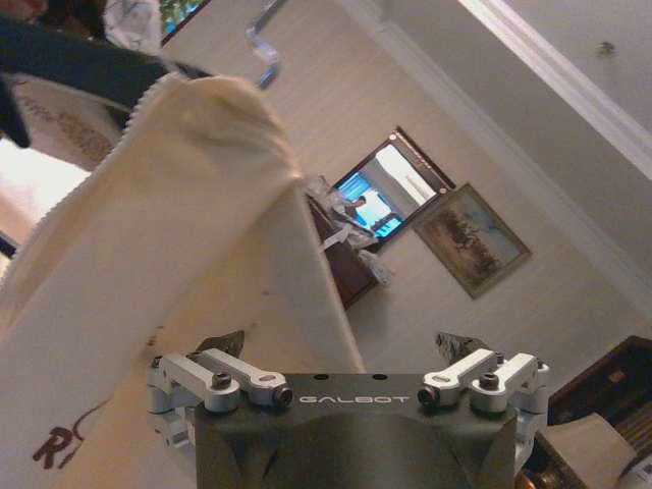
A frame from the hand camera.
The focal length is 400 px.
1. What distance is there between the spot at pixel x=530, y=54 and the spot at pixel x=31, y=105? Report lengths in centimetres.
311.7 centimetres.
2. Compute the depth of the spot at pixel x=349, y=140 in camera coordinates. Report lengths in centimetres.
372.0 centimetres.
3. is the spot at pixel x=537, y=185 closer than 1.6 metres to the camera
No.
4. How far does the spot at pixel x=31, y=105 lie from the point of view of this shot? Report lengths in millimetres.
2374 millimetres.
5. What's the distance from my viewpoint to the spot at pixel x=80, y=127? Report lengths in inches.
109.1 inches.
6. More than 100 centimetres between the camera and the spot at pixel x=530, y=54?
Yes.
